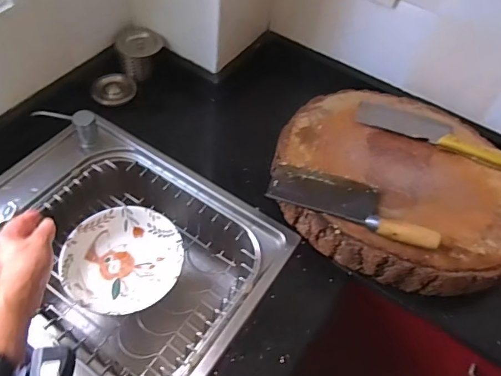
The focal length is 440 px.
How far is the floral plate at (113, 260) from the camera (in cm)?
66.5
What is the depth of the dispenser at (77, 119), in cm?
73.3
